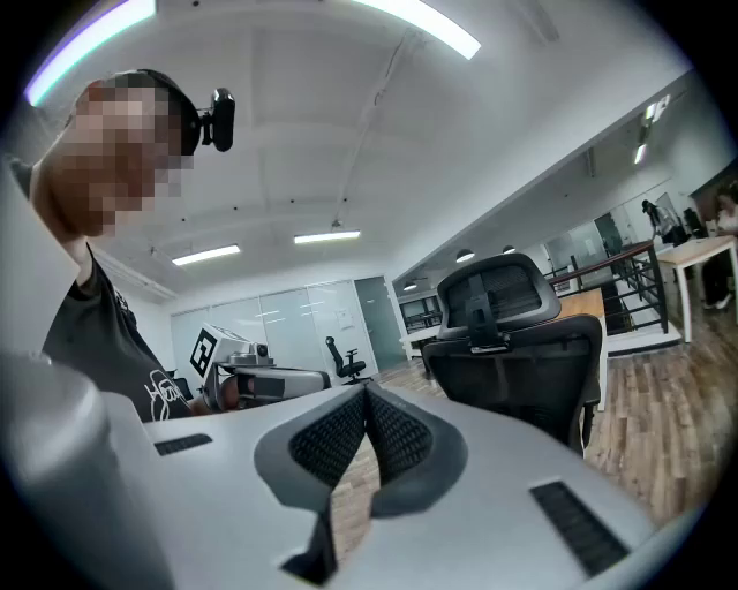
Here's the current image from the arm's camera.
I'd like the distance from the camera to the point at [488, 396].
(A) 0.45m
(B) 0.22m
(A) 0.45m
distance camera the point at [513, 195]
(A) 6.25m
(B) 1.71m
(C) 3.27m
(B) 1.71m
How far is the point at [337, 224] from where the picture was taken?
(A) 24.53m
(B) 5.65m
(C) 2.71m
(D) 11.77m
(C) 2.71m
